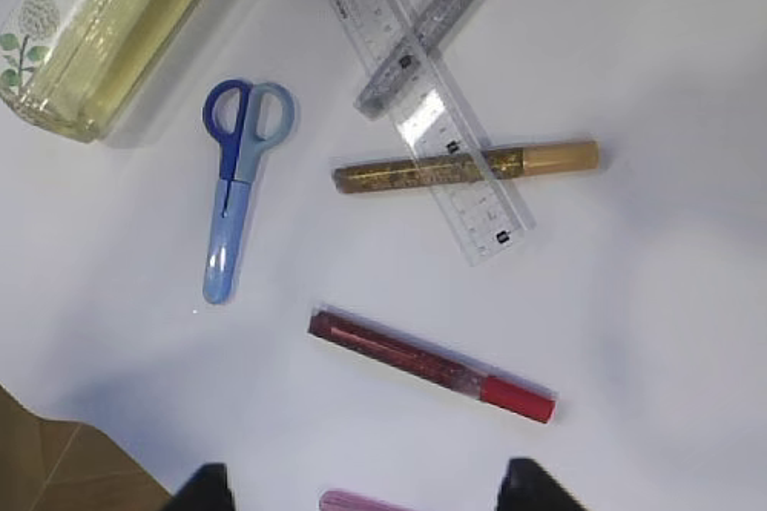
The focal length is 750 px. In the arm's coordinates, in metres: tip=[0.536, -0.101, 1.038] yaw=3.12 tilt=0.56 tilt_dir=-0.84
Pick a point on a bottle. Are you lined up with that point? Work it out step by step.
Bottle: pixel (89, 45)
Spot straight below the gripper: (559, 364)
Gap right in the image ≈ -0.246 m
Gap up in the image ≈ 0.168 m
Image right, in the arm's axes = (cos(yaw), sin(yaw)) = (cos(3.12), sin(3.12)) = (-1.000, 0.022)
Image up, in the arm's axes = (-sin(yaw), cos(yaw)) = (-0.022, -1.000)
Move = gap right * image right + gap up * image up = -0.246 * (-1.000, 0.022) + 0.168 * (-0.022, -1.000) = (0.242, -0.173) m
Goal = tip + move = (0.536, -0.101) + (0.242, -0.173) = (0.778, -0.274) m
Length of the move = sqrt(0.242^2 + (-0.173)^2) = 0.297 m
Lined up (within 0.02 m)? 0.297 >= 0.02, so no
